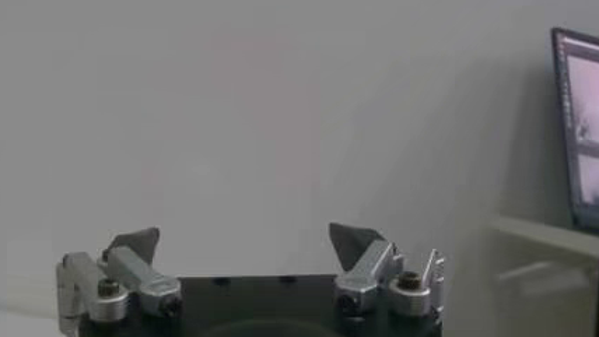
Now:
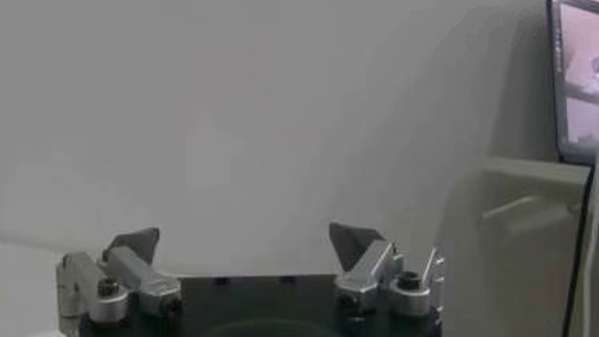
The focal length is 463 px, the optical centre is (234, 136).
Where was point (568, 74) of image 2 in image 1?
[579, 130]
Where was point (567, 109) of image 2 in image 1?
[580, 167]
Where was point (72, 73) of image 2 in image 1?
[72, 138]
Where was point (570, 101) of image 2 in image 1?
[582, 158]
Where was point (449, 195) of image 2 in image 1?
[461, 253]
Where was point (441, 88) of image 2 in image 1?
[448, 144]
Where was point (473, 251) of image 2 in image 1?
[488, 311]
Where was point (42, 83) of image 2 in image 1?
[43, 149]
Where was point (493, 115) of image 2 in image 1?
[503, 169]
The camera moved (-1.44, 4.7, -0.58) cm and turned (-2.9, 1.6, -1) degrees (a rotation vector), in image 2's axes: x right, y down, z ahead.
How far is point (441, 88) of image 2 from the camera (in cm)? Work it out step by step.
Same point in image 1: (448, 144)
Lens distortion: small
Without the rotation = (448, 144) rotated by (2.9, -1.6, 1) degrees = (433, 124)
Disparity in y = 124 - 88 = 36 px
Pixels from centre = 124 - 136 = -12 px
Depth = (focal length · move down - pixels from centre · move ahead) / disparity = (463 · 4.7 - (-12) · (-0.58)) / 36 = (2176.1 - 6.96) / 36 = 2169.14 / 36 = 60.3 cm
